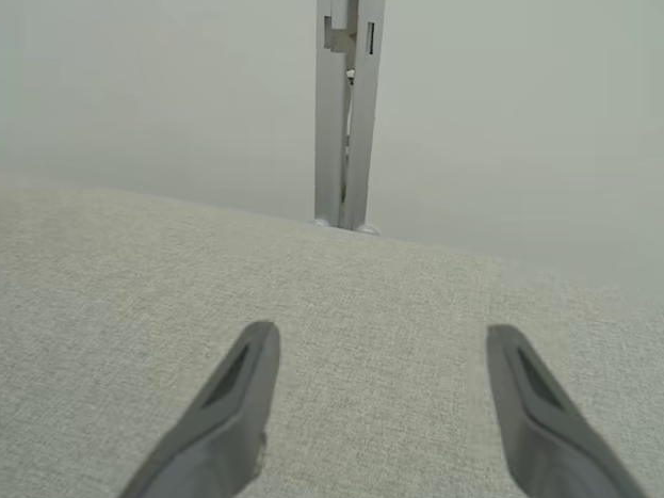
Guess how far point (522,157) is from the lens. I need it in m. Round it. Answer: 0.67 m, roughly.
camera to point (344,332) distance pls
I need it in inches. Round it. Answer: It's about 12 in away.
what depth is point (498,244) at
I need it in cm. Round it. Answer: It's 72 cm away.
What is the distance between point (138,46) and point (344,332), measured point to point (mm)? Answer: It's about 601 mm.
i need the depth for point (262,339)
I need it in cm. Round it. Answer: I'd estimate 10 cm.
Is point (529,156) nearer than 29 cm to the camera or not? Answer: No.
